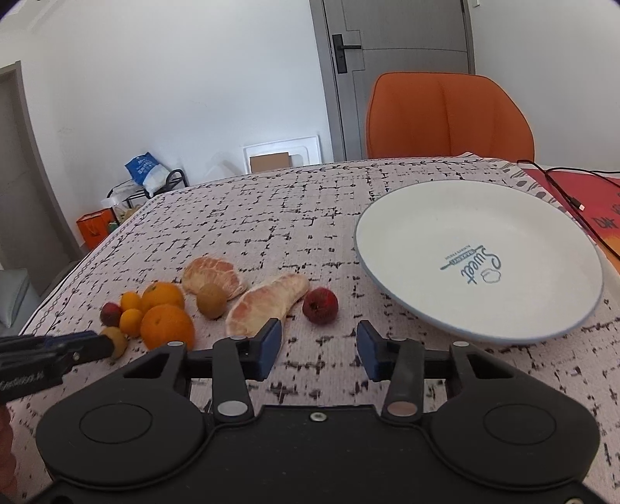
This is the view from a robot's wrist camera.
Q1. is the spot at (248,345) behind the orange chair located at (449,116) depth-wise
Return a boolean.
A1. False

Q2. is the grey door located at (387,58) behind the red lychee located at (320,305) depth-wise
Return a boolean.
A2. True

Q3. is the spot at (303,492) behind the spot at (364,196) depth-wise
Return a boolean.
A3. False

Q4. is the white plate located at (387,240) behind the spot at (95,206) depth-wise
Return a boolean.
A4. False

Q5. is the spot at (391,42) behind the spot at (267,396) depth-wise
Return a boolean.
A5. True

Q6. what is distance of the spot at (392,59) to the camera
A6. ~124.0 centimetres

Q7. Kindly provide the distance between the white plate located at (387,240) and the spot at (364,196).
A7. ~12.9 centimetres

